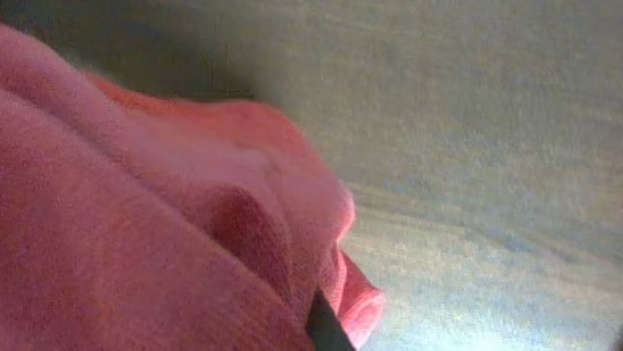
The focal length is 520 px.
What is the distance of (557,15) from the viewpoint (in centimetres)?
49.8

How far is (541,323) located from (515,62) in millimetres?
237

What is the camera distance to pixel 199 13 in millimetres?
492

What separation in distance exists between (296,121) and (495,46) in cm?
20.1

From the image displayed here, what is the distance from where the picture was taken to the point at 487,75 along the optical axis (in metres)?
0.49

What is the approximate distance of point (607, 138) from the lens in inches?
19.22

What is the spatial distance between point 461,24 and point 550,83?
0.324ft

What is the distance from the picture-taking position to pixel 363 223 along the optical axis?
47.8 cm

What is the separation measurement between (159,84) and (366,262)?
0.842ft

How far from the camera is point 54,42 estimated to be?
48.7 cm

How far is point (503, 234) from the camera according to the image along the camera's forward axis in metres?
0.48

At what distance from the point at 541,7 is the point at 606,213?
7.91 inches

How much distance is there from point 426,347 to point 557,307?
12.0 centimetres

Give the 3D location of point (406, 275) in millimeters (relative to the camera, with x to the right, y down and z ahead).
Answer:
(84, 89, 475)

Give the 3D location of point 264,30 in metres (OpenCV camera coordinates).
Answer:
(-0.046, -0.140, 0.492)

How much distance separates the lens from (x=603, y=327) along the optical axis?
0.47 metres

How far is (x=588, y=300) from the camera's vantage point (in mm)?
475

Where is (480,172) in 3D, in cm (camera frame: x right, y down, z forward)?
(15.4, -0.4, 48.4)
